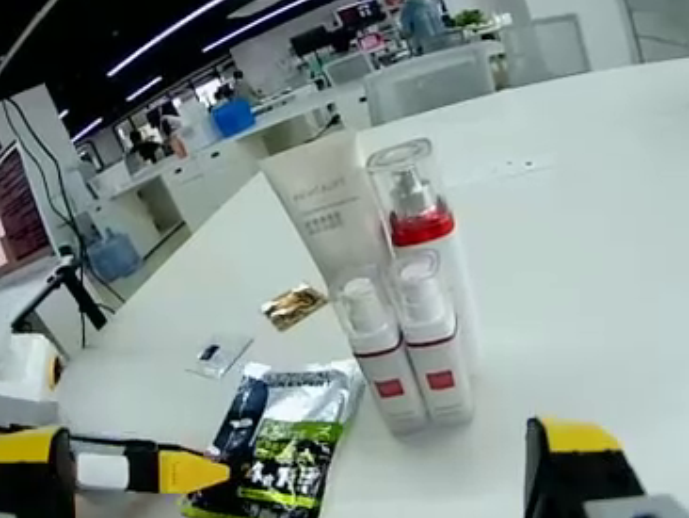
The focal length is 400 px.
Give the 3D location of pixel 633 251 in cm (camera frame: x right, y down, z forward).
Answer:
(26.9, -0.5, 29.4)

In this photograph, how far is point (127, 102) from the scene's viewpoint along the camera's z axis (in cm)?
484.8

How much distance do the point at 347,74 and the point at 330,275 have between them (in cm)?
333.5

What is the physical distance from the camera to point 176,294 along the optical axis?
0.603m

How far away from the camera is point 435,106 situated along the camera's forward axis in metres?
1.193

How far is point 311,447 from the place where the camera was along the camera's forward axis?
26.0 centimetres

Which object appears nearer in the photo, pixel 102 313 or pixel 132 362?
pixel 132 362

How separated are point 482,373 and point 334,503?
13.6 centimetres

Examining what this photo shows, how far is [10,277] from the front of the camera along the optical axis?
60.6 centimetres

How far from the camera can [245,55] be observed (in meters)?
5.248

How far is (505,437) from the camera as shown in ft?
0.703

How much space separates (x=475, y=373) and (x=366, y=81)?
1.207 metres

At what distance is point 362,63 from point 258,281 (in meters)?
3.102

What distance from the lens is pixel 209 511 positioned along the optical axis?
231 millimetres

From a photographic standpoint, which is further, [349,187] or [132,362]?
[132,362]

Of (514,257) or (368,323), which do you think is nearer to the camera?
(368,323)

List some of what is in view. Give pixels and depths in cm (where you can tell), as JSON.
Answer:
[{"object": "tall white tube", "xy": [326, 219], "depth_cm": 23.0}, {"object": "taller clear pump bottle", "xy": [420, 260]}]

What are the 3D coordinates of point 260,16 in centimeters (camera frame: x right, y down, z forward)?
(-112.2, -353.2, 486.9)
